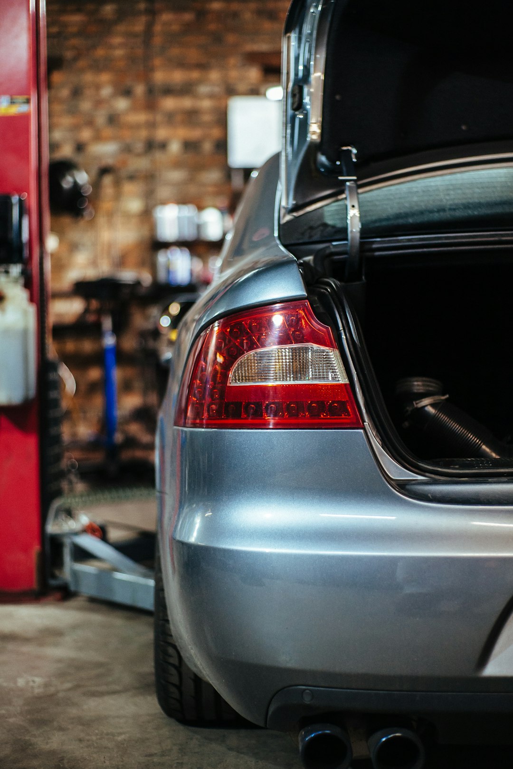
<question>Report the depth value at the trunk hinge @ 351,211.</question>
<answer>roughly 226 centimeters</answer>
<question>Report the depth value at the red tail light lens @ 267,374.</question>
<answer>roughly 205 centimeters</answer>
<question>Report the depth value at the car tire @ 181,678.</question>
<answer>roughly 243 centimeters</answer>
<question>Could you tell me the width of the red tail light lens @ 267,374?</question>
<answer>roughly 29 centimeters</answer>
